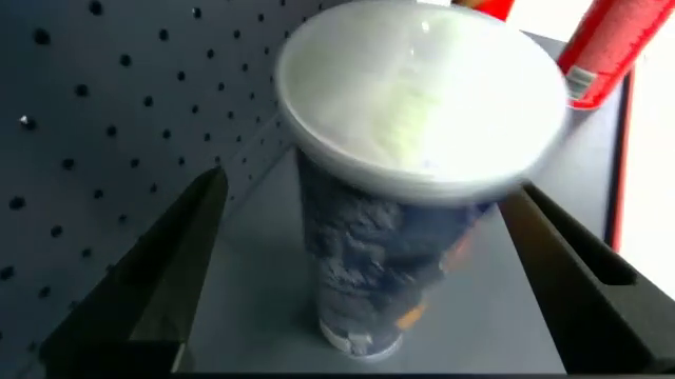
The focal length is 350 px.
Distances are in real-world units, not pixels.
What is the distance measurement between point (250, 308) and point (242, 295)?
1.3cm

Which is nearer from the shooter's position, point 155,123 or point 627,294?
point 627,294

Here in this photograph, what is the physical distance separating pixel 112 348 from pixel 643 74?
572 mm

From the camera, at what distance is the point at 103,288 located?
0.247 feet

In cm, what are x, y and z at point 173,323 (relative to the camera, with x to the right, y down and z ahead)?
(-3.9, 3.1, 8.3)

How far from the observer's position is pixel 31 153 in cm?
14.7

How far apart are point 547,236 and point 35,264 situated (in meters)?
0.218

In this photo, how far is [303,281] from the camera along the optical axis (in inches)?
10.46

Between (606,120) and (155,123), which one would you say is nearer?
(155,123)

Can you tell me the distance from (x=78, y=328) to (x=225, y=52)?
7.74 inches

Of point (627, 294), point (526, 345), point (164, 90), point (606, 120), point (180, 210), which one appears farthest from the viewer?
point (606, 120)

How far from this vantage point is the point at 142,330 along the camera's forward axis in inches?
2.72

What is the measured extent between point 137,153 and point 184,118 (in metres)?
0.035

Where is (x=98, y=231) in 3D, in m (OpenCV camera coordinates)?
(-0.133, 0.020, 0.192)

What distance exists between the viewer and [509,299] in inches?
9.96

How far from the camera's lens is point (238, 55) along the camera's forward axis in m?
0.234

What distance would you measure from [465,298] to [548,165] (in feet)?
0.547

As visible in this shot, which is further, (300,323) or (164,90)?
(300,323)

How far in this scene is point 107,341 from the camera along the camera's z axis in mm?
64

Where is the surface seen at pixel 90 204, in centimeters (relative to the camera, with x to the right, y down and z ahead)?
(-13.0, 0.5, 18.1)

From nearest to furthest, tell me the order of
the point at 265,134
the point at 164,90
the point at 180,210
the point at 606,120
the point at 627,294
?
the point at 627,294
the point at 180,210
the point at 164,90
the point at 265,134
the point at 606,120

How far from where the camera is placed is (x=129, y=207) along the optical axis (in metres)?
0.204

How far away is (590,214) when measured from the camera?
29.4cm
